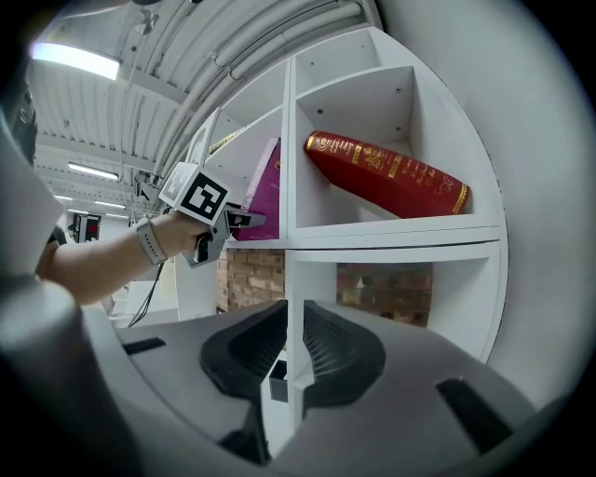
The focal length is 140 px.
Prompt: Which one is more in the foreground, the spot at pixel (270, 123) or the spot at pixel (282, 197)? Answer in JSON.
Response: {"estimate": "spot at pixel (282, 197)"}

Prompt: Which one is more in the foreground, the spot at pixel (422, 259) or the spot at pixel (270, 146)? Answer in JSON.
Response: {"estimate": "spot at pixel (422, 259)"}

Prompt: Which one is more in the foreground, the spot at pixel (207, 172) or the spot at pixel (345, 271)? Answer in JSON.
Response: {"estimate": "spot at pixel (207, 172)"}

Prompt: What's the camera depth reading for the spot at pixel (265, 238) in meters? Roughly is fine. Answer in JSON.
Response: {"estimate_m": 0.33}

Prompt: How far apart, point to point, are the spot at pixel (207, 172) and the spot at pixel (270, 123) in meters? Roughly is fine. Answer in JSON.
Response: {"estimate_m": 0.26}

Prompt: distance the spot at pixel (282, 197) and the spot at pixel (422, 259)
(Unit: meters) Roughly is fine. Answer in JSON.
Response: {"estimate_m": 0.21}

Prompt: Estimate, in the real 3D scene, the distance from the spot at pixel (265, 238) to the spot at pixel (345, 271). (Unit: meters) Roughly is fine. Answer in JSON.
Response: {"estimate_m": 0.29}

